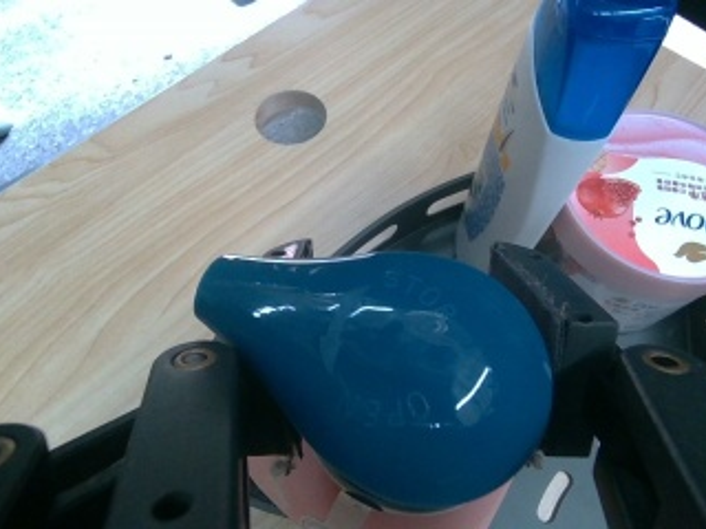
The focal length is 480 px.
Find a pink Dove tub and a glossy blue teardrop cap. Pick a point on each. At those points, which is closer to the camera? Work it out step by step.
Pink Dove tub: pixel (665, 225), depth ≈ 21.0 cm
Glossy blue teardrop cap: pixel (387, 342), depth ≈ 7.3 cm
Depths: 7.3 < 21.0
Closer: glossy blue teardrop cap
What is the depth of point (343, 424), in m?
0.072
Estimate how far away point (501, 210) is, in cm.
20.5
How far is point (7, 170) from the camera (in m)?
1.070
